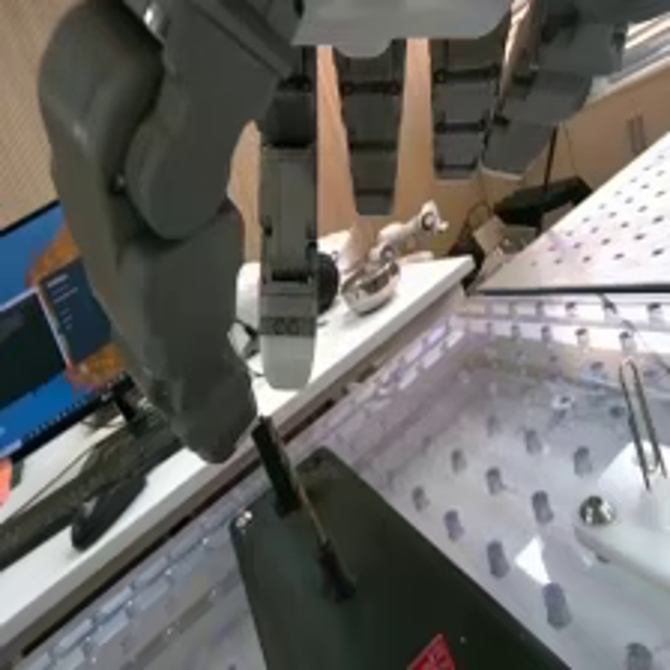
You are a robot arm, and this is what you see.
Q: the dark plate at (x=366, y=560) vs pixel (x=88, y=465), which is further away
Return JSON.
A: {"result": "pixel (x=88, y=465)"}
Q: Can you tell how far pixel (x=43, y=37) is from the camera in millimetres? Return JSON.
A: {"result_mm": 2127}
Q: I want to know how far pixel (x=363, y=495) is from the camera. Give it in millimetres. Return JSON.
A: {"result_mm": 201}
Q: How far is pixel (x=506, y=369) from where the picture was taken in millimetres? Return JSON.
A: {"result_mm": 245}
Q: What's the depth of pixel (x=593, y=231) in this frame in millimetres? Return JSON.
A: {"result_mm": 351}
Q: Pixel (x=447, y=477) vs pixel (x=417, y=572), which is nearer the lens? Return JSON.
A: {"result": "pixel (x=417, y=572)"}
